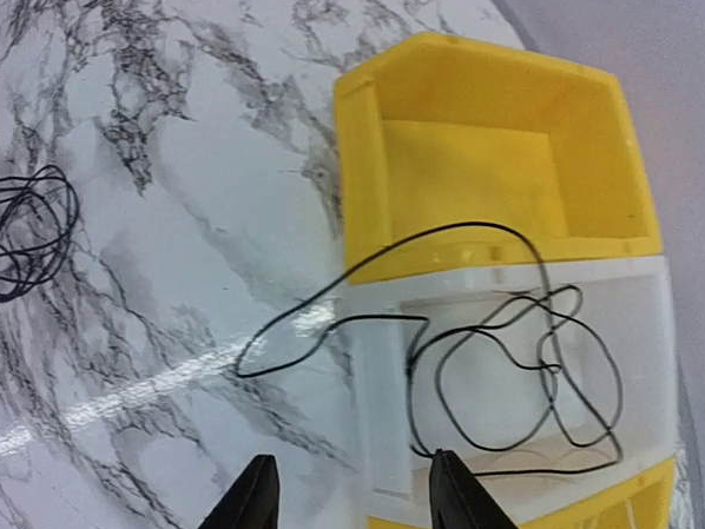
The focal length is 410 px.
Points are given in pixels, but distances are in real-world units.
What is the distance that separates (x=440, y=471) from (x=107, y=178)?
0.791 feet

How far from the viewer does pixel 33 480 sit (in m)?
0.175

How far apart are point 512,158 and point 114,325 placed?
11.01 inches

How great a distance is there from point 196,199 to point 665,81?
336mm

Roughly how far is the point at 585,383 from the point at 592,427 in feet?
0.106

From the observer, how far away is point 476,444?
0.225 meters

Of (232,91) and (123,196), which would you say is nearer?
(123,196)

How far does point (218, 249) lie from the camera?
0.735ft

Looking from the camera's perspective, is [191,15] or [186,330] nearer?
[186,330]

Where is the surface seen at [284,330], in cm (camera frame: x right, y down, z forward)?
(-3.8, 3.7, 22.3)

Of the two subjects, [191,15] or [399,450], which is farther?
[191,15]

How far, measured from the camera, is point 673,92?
0.699ft

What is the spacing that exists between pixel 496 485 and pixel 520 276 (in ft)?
0.349

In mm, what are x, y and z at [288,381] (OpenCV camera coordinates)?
(-36, 65, 218)

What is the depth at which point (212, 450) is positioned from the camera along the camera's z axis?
0.203 meters

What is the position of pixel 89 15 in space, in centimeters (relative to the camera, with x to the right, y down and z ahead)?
(-21.0, -19.9, 23.5)

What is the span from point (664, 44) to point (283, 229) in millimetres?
299

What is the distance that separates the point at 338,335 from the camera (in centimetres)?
22.8

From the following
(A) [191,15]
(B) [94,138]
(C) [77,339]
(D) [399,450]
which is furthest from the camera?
(A) [191,15]

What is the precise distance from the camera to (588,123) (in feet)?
0.755

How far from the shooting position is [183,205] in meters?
0.225

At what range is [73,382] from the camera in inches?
7.64

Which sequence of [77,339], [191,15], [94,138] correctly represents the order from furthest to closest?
[191,15] → [94,138] → [77,339]
